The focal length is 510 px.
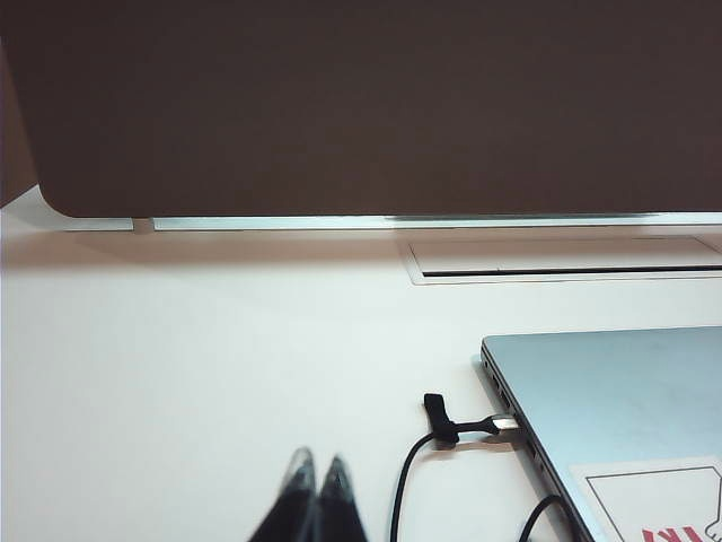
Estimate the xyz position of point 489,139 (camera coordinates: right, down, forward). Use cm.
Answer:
(14.0, -15.7, 60.5)

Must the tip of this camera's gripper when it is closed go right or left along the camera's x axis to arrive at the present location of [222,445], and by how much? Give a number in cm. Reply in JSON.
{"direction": "left", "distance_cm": 8.3}

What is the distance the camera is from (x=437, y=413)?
0.344 m

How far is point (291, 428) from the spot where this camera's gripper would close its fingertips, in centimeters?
25.2

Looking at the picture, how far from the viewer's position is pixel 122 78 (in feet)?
1.730

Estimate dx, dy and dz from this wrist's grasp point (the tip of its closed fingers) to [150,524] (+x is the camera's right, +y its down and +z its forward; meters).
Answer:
(-0.106, 0.094, 0.174)

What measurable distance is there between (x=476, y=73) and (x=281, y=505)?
476mm

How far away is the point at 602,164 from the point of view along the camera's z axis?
2.096 feet

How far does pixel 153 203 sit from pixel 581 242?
20.48 inches

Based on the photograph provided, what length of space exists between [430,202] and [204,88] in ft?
0.945

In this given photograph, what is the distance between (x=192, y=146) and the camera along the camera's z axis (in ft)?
1.874

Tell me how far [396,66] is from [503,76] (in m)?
0.121

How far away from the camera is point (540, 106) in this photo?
59.1cm

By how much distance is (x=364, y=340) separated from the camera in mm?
431

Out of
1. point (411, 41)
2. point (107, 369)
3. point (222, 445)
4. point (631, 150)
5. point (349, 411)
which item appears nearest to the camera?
point (222, 445)

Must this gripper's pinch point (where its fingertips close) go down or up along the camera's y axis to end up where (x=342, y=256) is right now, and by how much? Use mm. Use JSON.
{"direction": "up", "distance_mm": 56}

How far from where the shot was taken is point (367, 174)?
2.004 feet

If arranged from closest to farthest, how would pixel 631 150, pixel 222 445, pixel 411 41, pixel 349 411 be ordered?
pixel 222 445, pixel 349 411, pixel 411 41, pixel 631 150

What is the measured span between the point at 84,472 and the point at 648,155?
26.26 inches

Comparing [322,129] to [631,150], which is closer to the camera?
[322,129]

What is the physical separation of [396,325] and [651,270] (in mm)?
319

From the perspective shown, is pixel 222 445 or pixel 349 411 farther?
pixel 349 411

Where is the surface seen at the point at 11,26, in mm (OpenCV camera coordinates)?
(-347, -238, 492)

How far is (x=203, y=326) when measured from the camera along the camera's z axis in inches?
17.37

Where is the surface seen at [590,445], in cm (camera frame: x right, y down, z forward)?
(12.9, 10.2, 30.2)

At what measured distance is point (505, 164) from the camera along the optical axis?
0.625m

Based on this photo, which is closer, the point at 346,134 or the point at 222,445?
the point at 222,445
